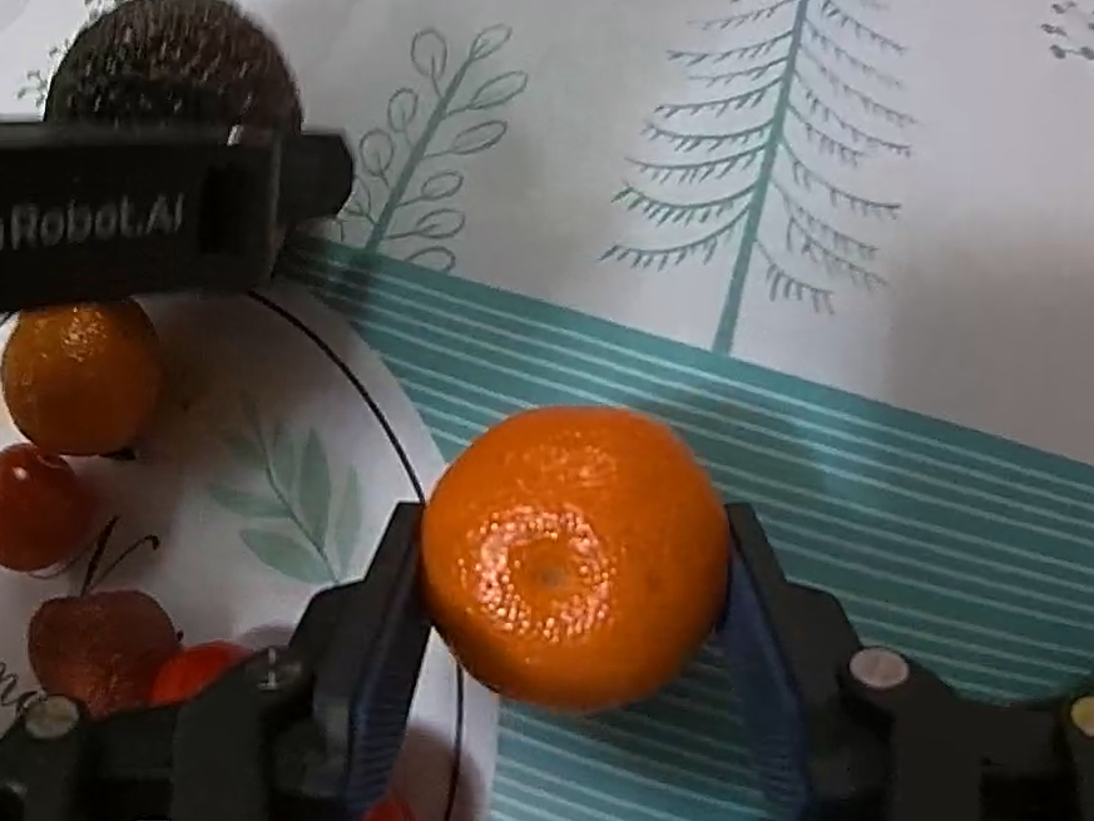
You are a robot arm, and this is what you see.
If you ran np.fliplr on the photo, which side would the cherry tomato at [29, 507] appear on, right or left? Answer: Right.
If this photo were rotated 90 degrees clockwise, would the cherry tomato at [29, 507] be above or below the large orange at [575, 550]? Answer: Above.
